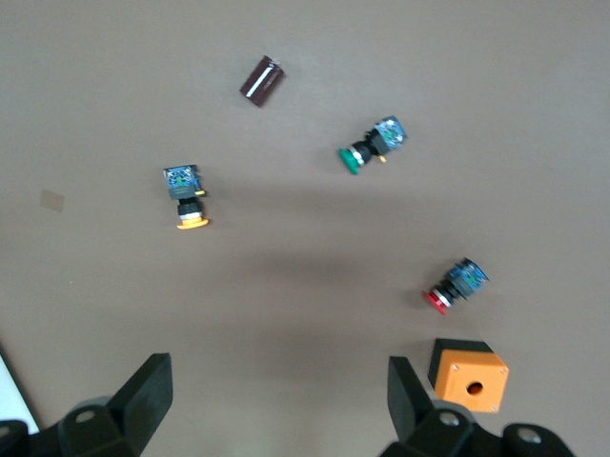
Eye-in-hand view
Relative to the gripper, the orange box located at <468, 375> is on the right.
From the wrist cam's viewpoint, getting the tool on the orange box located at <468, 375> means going down.
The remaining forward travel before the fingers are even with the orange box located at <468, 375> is 11.7 in.
